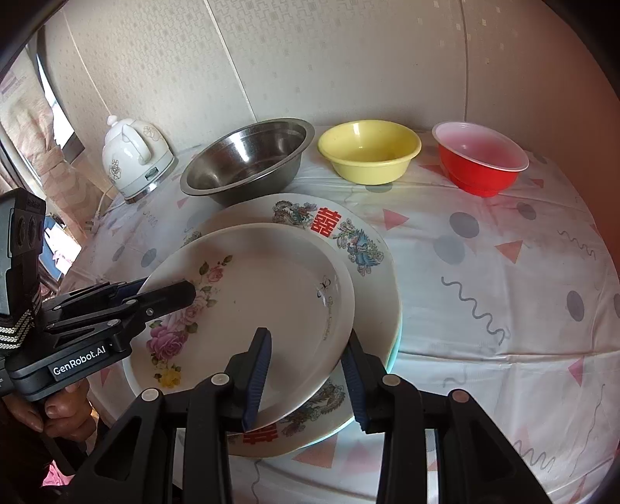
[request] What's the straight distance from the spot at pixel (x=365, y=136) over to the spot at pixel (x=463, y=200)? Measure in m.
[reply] Best guess: 0.146 m.
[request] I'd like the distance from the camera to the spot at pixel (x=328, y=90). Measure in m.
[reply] I'd estimate 0.320 m.
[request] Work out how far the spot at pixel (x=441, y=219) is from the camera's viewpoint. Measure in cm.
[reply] Somewhere near 19.4 cm.
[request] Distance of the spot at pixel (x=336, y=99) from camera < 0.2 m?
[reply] no
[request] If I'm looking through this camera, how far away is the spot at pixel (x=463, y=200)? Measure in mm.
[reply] Around 201 mm.
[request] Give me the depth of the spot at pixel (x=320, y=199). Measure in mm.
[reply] It's 187 mm away.
